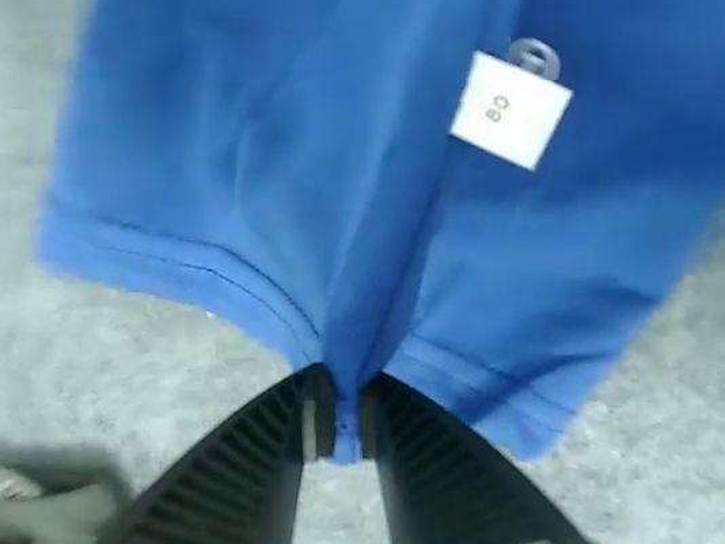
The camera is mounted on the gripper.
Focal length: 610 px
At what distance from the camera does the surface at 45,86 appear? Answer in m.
It's 0.171m away.
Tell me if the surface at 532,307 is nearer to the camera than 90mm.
No
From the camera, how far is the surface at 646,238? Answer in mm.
That's 152mm.
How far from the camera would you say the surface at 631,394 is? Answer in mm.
About 181mm.
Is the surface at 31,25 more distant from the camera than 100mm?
Yes
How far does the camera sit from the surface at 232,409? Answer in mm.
Around 199mm.
